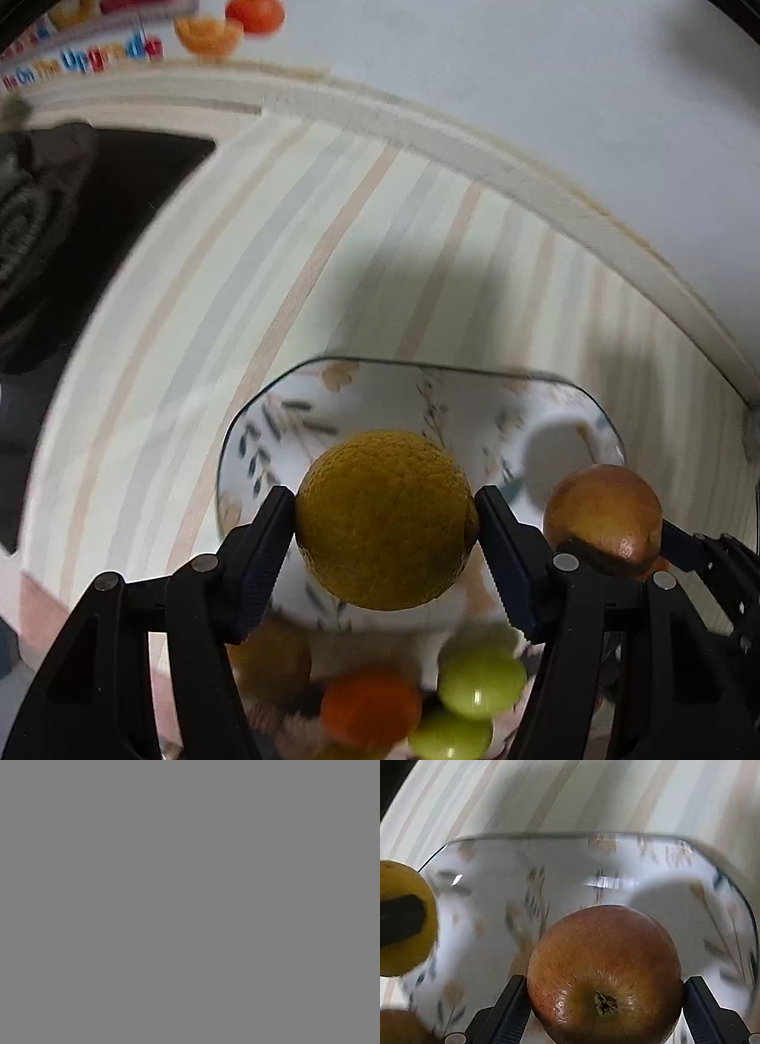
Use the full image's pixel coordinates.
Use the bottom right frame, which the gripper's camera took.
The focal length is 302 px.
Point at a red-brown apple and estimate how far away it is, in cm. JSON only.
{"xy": [604, 984], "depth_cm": 9.5}
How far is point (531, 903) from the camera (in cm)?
21.8
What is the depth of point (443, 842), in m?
0.261
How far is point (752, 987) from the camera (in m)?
0.155
